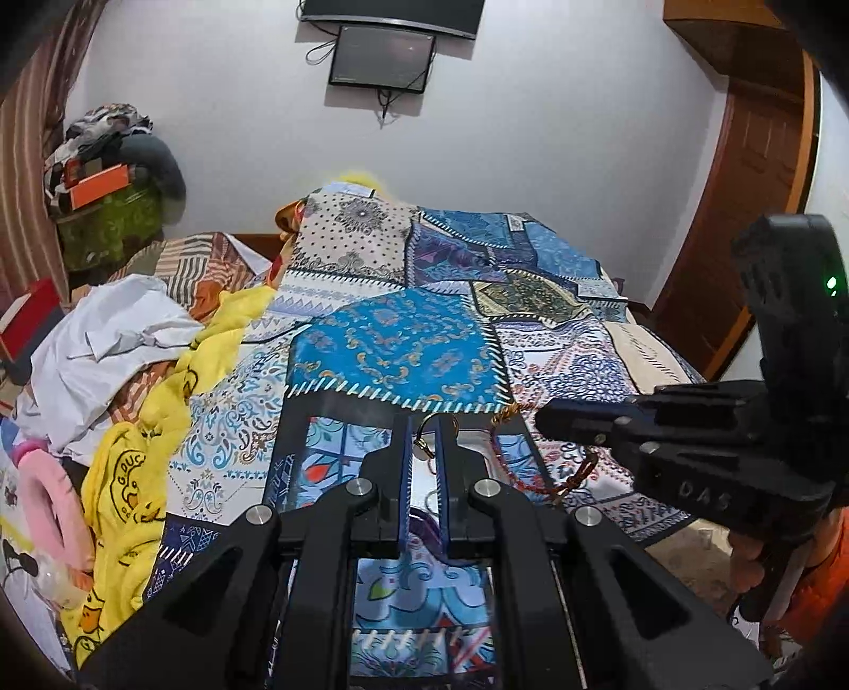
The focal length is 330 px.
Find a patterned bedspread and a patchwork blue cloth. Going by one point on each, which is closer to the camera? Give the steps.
Patterned bedspread: pixel (417, 310), depth ≈ 43.6 cm
Patchwork blue cloth: pixel (414, 348), depth ≈ 34.6 cm
Depths: 34.6 < 43.6
Answer: patchwork blue cloth
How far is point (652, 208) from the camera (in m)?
1.547
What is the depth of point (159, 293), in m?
0.613
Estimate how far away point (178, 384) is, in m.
0.364
